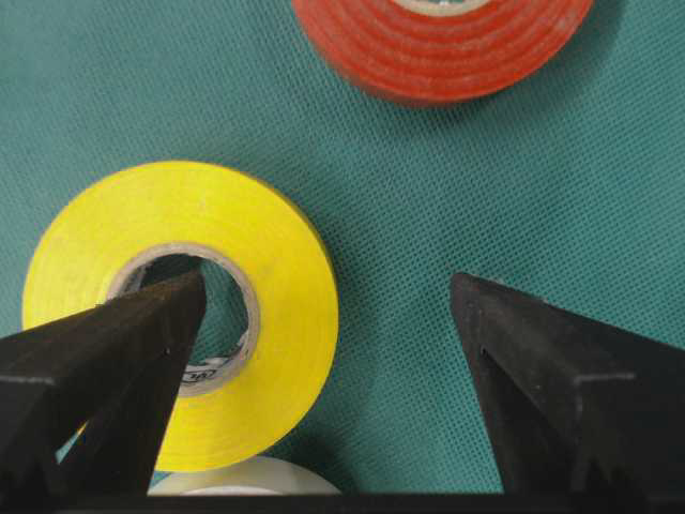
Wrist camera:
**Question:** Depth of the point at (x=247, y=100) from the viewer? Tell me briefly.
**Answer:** Seen from the camera, the point at (x=247, y=100) lies at a depth of 0.173 m.

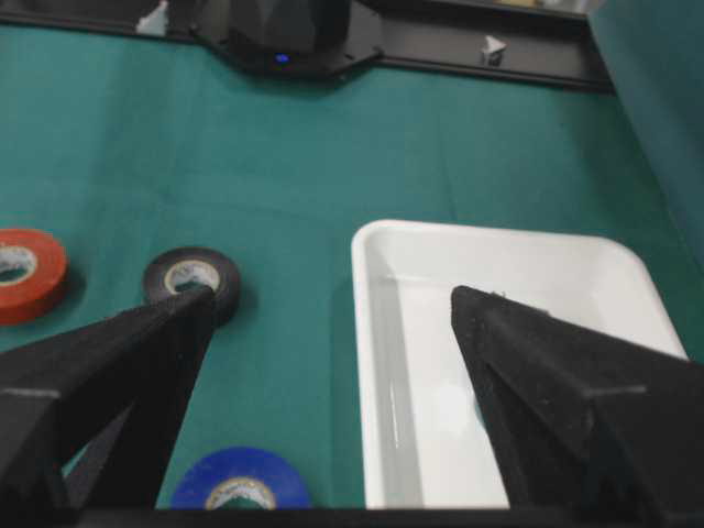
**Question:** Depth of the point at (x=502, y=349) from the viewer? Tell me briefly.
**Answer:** Seen from the camera, the point at (x=502, y=349) lies at a depth of 0.121 m.

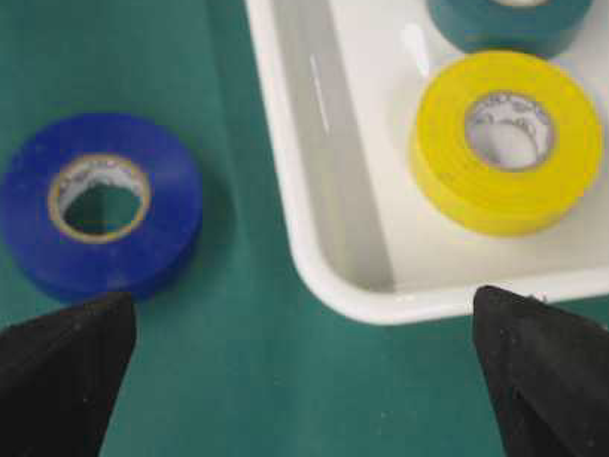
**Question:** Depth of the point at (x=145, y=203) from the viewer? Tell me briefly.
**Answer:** Seen from the camera, the point at (x=145, y=203) lies at a depth of 0.360 m.

